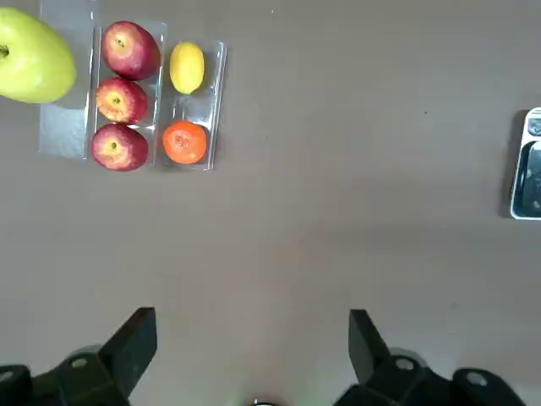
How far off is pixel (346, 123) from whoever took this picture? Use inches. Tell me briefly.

The z-distance from the camera to pixel (346, 123) is 24.3 inches.

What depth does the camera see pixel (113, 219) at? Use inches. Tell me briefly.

The estimated depth of pixel (113, 219) from the camera is 26.4 inches.

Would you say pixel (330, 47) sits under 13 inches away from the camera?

nope

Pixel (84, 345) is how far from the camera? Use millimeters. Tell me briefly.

Pixel (84, 345) has a depth from the camera of 723 millimeters.

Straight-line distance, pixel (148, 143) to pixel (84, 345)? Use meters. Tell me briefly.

Pixel (148, 143) and pixel (84, 345) are 0.476 meters apart.

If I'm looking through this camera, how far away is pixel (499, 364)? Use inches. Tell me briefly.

The z-distance from the camera to pixel (499, 364) is 27.1 inches.

